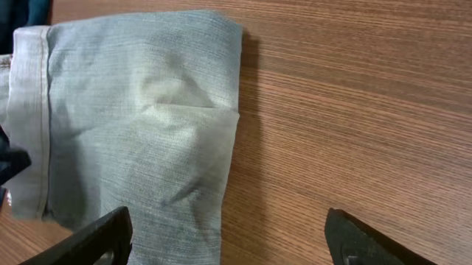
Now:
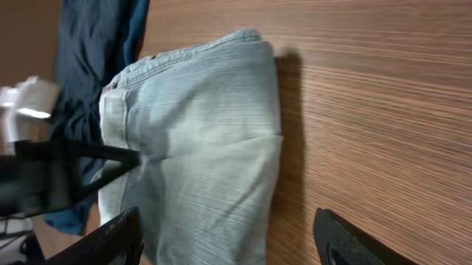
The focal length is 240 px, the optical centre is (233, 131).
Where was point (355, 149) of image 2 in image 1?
[304, 145]
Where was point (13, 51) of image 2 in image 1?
out of view
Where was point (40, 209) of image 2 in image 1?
moved
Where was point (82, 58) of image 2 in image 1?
out of view
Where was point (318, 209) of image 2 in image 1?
on the gripper
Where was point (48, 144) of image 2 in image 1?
moved
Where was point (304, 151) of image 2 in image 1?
[260, 148]
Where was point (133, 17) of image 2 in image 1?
out of view
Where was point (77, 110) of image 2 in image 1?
out of view
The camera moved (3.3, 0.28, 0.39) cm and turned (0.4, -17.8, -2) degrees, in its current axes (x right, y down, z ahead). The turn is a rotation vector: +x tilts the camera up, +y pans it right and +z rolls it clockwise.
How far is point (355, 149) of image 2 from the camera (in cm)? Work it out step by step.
Match in image 1: (304, 145)
Lens distortion: small
Without the rotation = (304, 145) rotated by (-0.4, 17.8, 2) degrees = (396, 153)
Shift in x = 396 - 355 = 41 px
Pixels from centre = 396 - 233 = 163 px
Depth = (focal length · move right - pixels from centre · move ahead) / shift = (240 · 3.3 - 163 · 0.39) / 41 = (792 - 63.57) / 41 = 728.43 / 41 = 17.8 cm
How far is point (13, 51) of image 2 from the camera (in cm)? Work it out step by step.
Match in image 1: out of view, so can't triangulate
Depth by eye ≈ 62.8 cm
